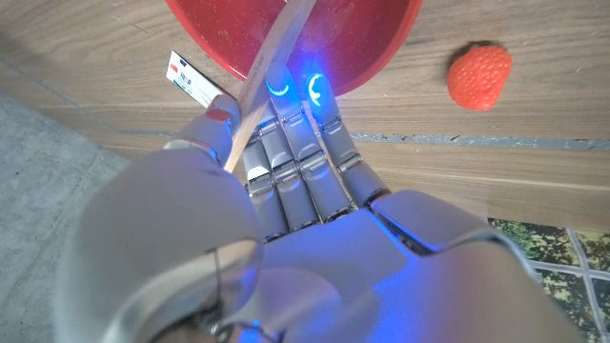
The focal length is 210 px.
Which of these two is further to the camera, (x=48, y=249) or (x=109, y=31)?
(x=48, y=249)

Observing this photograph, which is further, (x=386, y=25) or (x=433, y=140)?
(x=433, y=140)

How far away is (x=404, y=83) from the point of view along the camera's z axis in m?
0.223

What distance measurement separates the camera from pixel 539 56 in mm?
172

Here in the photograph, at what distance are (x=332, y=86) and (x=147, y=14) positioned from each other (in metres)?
0.217

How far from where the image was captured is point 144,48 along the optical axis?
10.79 inches

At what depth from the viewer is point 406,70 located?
21.0cm

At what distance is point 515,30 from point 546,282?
18.10 inches

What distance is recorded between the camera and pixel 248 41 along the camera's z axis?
0.191 metres

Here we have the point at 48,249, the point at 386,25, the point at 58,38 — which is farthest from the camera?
the point at 48,249

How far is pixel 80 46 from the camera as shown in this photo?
0.990ft

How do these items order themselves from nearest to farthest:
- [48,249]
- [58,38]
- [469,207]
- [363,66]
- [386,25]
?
[386,25]
[363,66]
[58,38]
[469,207]
[48,249]

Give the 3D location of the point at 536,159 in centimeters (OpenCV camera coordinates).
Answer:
(30.1, -2.0, 27.2)

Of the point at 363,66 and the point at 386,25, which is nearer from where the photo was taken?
the point at 386,25

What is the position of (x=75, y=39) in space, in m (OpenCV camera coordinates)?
(-0.307, -0.172, 0.292)

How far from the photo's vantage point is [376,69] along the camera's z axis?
0.155 meters

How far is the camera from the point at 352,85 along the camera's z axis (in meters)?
0.173

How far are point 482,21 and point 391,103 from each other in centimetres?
9.9

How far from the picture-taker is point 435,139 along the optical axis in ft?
0.935

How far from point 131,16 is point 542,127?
1.515ft

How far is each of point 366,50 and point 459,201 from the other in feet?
1.300

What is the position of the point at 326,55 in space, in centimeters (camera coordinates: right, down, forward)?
(2.3, -9.7, 18.7)

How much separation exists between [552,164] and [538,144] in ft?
0.171
